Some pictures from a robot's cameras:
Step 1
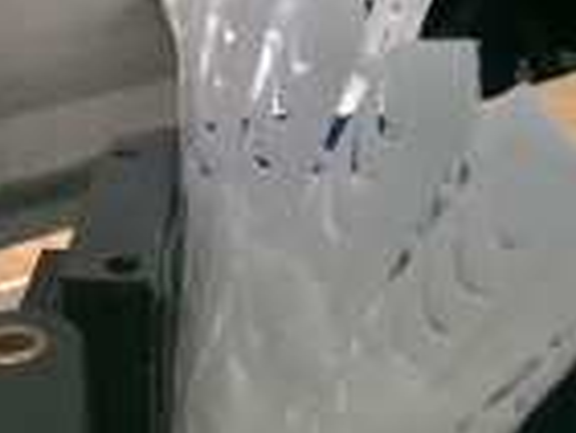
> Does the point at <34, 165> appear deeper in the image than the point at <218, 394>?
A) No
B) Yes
B
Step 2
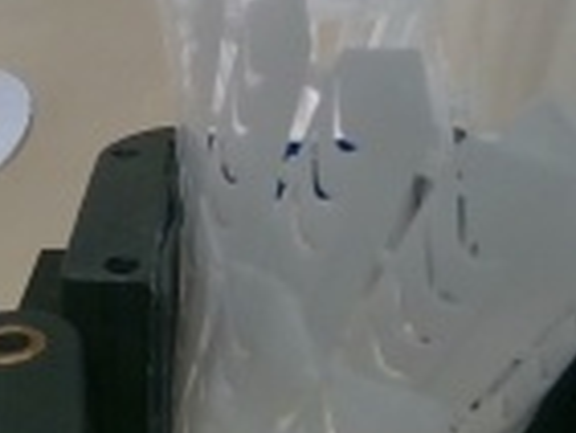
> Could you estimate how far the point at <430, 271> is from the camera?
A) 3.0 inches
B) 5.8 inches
A
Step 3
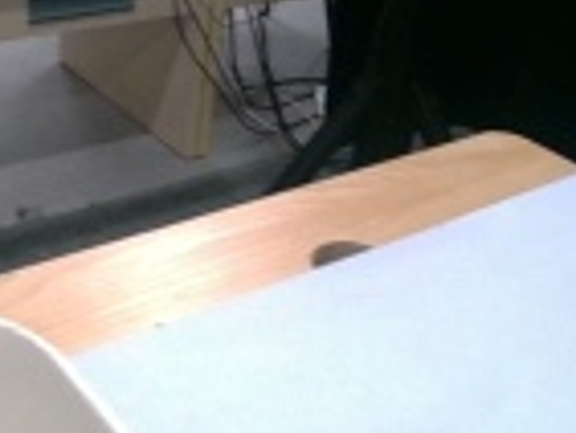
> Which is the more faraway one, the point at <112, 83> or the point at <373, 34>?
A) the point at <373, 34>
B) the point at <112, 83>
B
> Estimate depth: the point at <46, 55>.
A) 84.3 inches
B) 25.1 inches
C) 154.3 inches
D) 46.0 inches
A
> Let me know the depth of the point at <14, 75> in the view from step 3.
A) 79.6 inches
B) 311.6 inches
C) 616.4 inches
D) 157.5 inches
A
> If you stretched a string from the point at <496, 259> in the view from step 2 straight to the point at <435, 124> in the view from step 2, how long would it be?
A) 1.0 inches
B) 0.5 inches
B
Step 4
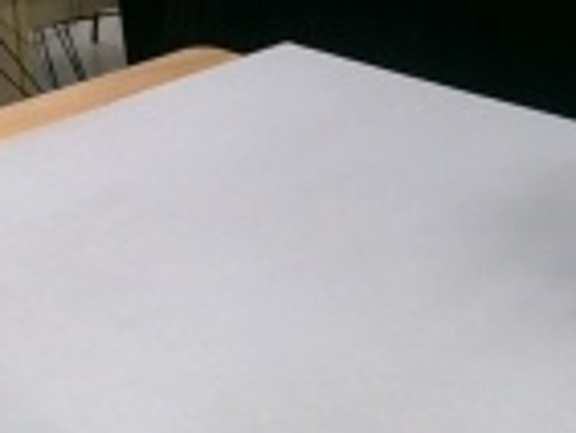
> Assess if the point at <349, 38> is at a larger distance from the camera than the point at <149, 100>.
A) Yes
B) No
A
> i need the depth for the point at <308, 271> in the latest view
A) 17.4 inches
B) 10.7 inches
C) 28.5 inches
A
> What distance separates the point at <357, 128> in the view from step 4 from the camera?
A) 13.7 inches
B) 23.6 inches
B
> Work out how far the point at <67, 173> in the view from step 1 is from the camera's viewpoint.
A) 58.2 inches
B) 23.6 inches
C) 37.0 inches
A
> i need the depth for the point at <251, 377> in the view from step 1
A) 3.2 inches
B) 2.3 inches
A
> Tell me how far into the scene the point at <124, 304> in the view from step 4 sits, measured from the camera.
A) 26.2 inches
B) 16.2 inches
B
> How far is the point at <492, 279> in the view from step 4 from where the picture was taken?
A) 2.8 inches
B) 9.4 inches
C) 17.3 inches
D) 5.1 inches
C
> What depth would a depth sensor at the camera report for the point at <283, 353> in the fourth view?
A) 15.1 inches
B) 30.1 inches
A
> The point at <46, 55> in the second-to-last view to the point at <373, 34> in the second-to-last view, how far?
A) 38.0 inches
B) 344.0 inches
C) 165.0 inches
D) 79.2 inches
A
